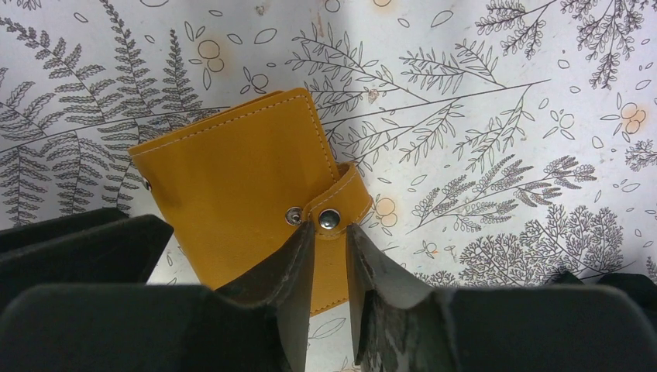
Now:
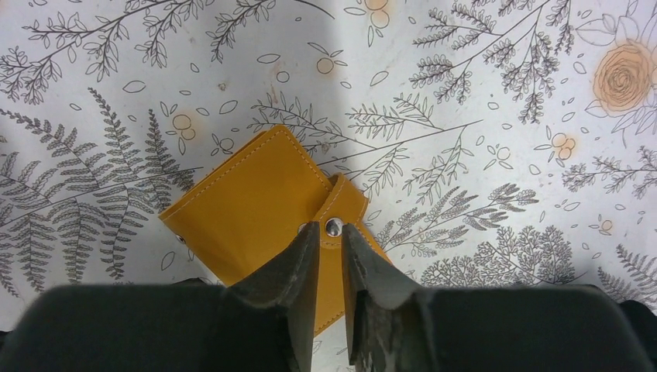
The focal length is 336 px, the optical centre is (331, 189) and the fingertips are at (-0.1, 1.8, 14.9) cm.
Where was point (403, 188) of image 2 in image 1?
[453, 151]
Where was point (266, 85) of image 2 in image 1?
[312, 13]
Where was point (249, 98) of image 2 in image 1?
[290, 28]
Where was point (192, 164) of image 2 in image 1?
[217, 102]
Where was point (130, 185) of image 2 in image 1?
[142, 122]
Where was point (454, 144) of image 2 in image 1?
[515, 105]
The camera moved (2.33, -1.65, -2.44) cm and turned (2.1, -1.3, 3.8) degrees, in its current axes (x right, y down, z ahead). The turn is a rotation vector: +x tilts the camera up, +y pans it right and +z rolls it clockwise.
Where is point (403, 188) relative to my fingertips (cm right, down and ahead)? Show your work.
Match in image 1: (453, 151)
Lens distortion: small
With the camera's turn undone = (453, 151) rotated by (-2.1, 1.3, -3.8) degrees = (459, 155)
Parallax in x = 459 - 403 = 56 px
Pixels from centre = 459 - 331 = 128 px
Depth = (focal length × move right - pixels from centre × move ahead) / parallax = (336 × 2.33 - 128 × (-2.44)) / 56 = (782.88 - (-312.32)) / 56 = 1095.2 / 56 = 19.6 cm
Right of the camera = (x - centre x) × depth / focal length = (403 - 331) × 19.6 / 336 = 4.2 cm
Down from the camera = (y - centre y) × depth / focal length = (188 - 189) × 19.6 / 336 = -0.1 cm
From the fingertips = (right, down, depth) - fingertips = (4.2, -0.1, 19.6) - (-0.1, 1.8, 14.9) = (4.3, -1.9, 4.7) cm
Would the fingertips close on that exact spot? no
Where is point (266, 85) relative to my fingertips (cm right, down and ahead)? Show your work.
Match in image 1: (312, 13)
Lens distortion: small
With the camera's turn undone = (312, 13) rotated by (-2.1, 1.3, -3.8) degrees = (309, 30)
Parallax in y = 30 - 85 = -55 px
Pixels from centre = 30 - 189 = -159 px
Depth = (focal length × move down - pixels from centre × move ahead) / parallax = (336 × (-1.65) - (-159) × (-2.44)) / (-55) = (-554.4 - 387.96) / (-55) = -942.36 / (-55) = 17.1 cm
Right of the camera = (x - centre x) × depth / focal length = (266 - 331) × 17.1 / 336 = -3.3 cm
Down from the camera = (y - centre y) × depth / focal length = (85 - 189) × 17.1 / 336 = -5.3 cm
From the fingertips = (right, down, depth) - fingertips = (-3.3, -5.3, 17.1) - (-0.1, 1.8, 14.9) = (-3.2, -7.1, 2.2) cm
Would the fingertips close on that exact spot? no
